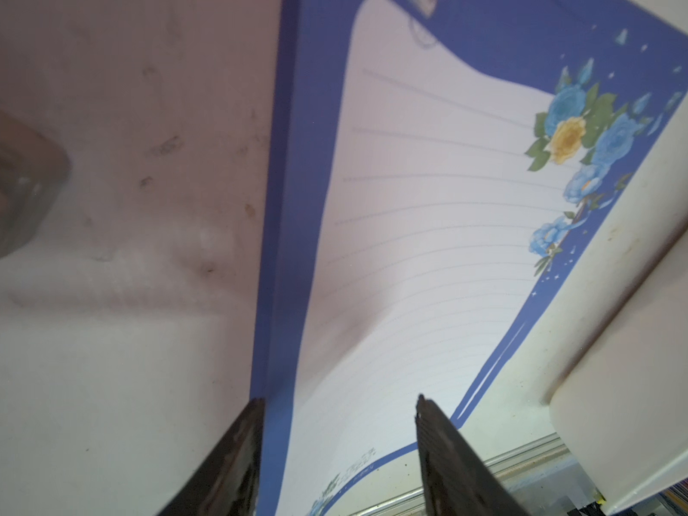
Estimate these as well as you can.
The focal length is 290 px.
The blue-bordered sheet near (x=468, y=122) sits 96 mm from the camera.
I need to move sideways to line up with the blue-bordered sheet near (x=468, y=122), and the move is 43 mm right.
The gripper, to aim squarely at the blue-bordered sheet near (x=468, y=122), must move in the image up.
